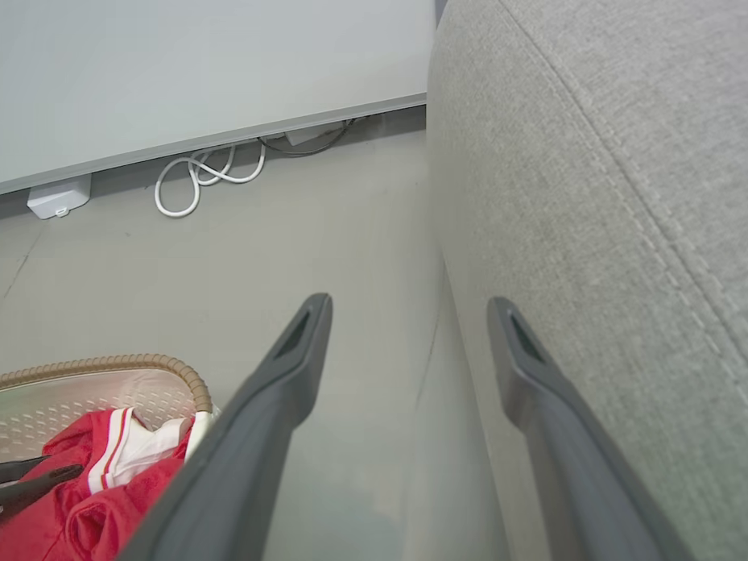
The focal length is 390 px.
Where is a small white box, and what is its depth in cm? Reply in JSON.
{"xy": [59, 197], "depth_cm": 67.5}
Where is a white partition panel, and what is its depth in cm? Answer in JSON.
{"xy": [142, 72], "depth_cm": 54.7}
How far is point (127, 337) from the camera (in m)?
0.521
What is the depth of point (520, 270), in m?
0.169
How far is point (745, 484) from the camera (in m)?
0.085
